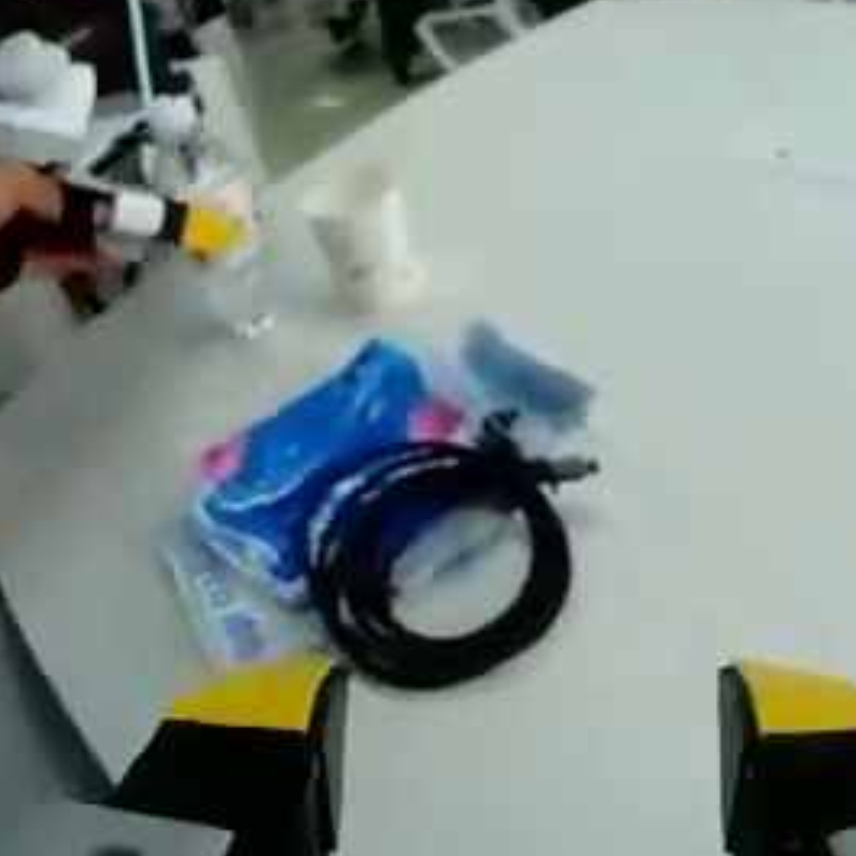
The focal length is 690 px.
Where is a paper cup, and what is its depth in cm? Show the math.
Location: (366, 263)
Opposite edges: (327, 257), (404, 224)
Span in the image = √((404 - 327)² + (257 - 224)²) = 84 px
Physical span ≈ 5.3 cm
Depth = focal length · physical span / span in the image = 690 · 5.3 / 84 = 43.5 cm
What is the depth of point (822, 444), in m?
0.29
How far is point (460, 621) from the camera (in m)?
0.26
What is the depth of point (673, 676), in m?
0.22
